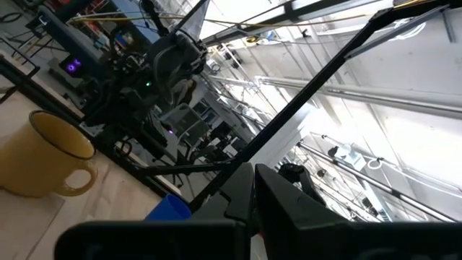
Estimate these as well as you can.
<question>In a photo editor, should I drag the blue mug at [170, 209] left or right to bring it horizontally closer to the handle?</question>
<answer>left</answer>
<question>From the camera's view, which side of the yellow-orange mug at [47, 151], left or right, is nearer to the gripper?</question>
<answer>right</answer>
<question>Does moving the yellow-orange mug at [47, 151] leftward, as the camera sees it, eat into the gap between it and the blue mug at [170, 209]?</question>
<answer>no</answer>
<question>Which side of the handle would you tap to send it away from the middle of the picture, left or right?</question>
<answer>right</answer>
